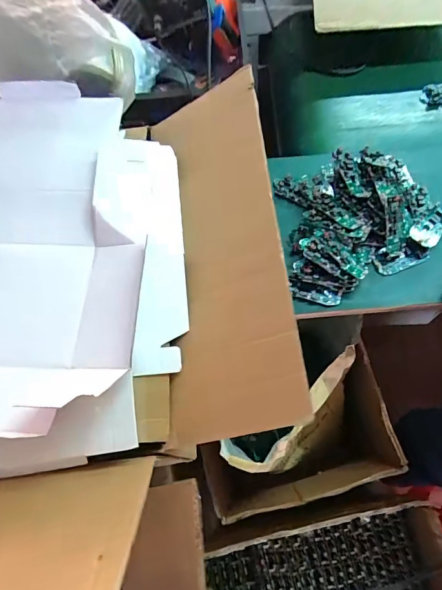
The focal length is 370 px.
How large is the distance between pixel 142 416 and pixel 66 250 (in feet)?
0.738

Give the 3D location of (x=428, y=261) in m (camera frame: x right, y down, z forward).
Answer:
(0.330, -0.051, 0.572)

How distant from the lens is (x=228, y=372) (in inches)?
15.89

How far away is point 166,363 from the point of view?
437 millimetres

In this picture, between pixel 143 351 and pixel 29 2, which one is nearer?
pixel 143 351

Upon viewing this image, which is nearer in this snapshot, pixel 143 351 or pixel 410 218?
pixel 143 351

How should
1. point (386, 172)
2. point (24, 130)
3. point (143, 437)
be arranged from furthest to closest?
point (386, 172) > point (24, 130) > point (143, 437)

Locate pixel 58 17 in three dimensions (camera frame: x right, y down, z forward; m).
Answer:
(-0.201, -0.345, 0.554)

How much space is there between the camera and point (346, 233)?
0.570 meters

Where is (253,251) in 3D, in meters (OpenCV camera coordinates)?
(0.042, -0.049, 0.458)

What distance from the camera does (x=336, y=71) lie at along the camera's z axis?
2.570 ft

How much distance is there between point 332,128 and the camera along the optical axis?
2.381 ft

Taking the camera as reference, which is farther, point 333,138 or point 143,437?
point 333,138

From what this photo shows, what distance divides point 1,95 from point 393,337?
34.72 inches

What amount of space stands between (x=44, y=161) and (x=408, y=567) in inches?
38.20

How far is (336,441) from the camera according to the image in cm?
82.9

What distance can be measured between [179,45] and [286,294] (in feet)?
2.012

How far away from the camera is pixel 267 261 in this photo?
43.2 centimetres

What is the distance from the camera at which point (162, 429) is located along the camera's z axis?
16.31 inches

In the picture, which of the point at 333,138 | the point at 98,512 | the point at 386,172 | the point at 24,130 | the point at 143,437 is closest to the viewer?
the point at 98,512

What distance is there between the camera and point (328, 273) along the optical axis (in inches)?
21.87

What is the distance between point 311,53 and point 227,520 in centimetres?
91.7

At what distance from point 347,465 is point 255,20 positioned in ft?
3.362
